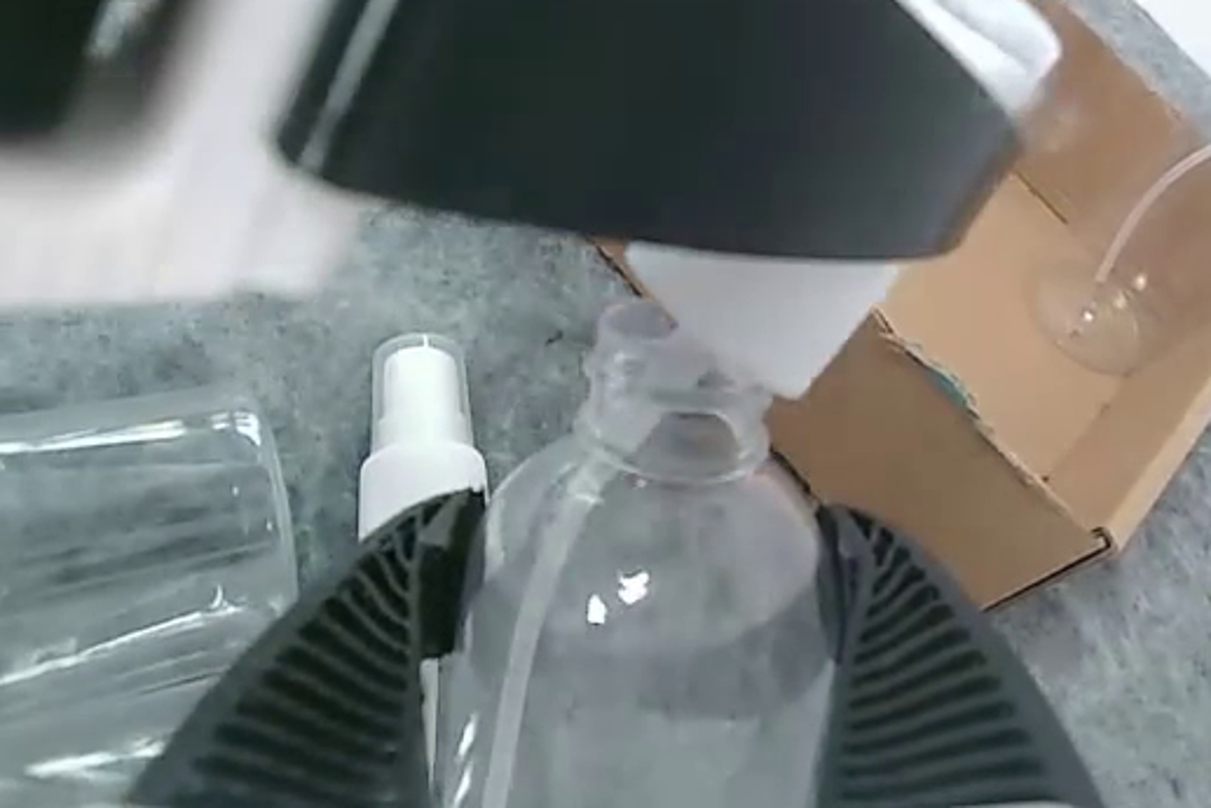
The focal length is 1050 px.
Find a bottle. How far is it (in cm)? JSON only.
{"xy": [638, 678], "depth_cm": 11.0}
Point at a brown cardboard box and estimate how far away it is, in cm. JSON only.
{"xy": [949, 425], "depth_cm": 20.5}
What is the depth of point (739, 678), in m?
0.11
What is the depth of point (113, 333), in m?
0.20
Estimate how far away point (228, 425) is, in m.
0.20
